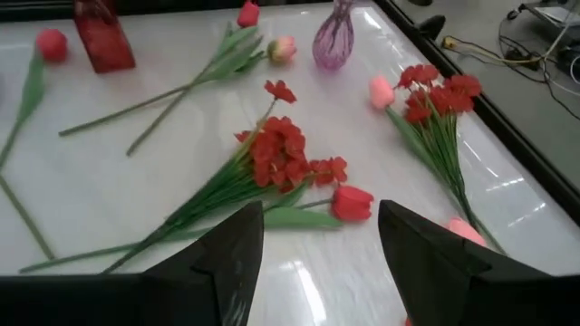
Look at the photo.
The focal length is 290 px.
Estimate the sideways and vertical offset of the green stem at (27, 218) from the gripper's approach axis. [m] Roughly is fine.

0.27 to the left, 0.09 down

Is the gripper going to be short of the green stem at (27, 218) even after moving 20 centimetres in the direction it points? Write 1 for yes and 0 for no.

0

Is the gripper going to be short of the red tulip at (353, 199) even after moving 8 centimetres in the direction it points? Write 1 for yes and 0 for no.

1

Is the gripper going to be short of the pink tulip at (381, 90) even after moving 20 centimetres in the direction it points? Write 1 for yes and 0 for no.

1

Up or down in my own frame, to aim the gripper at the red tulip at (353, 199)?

down

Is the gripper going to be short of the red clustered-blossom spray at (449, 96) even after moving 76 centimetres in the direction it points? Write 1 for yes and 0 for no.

0

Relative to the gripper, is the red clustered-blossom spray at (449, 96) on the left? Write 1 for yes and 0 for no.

0

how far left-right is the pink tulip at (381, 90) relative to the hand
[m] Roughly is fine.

0.11 to the right

